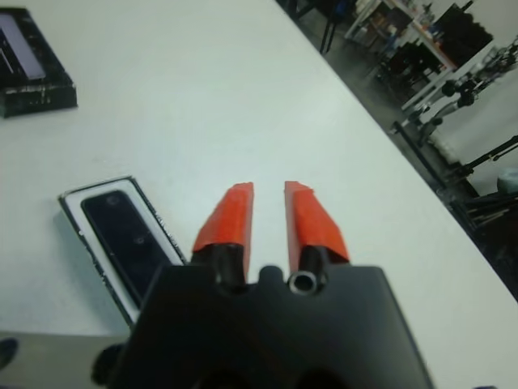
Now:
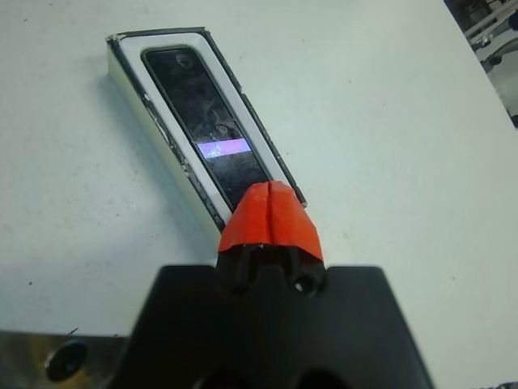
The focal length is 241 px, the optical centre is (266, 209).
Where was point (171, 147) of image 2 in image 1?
[95, 264]
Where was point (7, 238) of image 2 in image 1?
out of view
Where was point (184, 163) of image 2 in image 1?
[102, 275]
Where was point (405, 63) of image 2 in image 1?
[311, 160]
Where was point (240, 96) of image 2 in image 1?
[154, 216]
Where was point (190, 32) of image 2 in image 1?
[120, 180]
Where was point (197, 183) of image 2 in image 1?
[112, 288]
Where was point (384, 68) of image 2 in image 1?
[292, 168]
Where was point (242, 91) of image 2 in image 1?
[156, 213]
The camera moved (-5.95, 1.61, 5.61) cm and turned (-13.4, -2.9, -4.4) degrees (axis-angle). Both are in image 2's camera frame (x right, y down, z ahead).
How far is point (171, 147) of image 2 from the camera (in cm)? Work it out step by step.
Match in image 1: (95, 264)
Lens distortion: small
Without the rotation = (95, 264) rotated by (13.4, 2.9, 4.4) degrees = (114, 194)
Shift in x = 114 - 171 = -57 px
Pixels from centre = 114 - 266 = -152 px
Depth = (focal length * move right - pixels from centre * move ahead) / shift = (241 * (-5.95) - (-152) * 5.61) / (-57) = (-1433.95 - (-852.72)) / (-57) = -581.23 / (-57) = 10.2 cm
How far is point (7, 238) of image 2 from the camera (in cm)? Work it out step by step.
Match in image 1: out of view, so can't triangulate
Depth: about 8.7 cm
